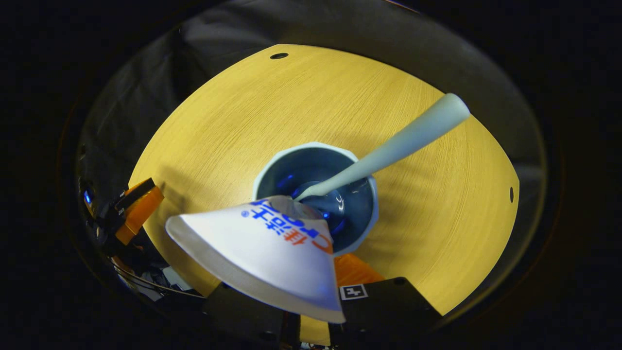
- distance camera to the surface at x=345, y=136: 6.9in.
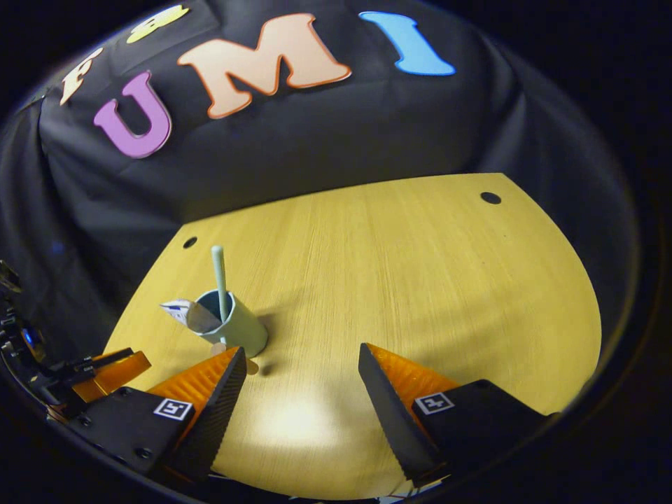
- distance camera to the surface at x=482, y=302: 10.2in.
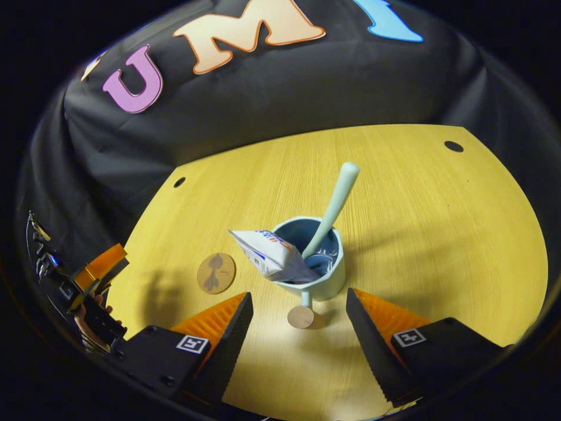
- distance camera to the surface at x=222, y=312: 4.1in.
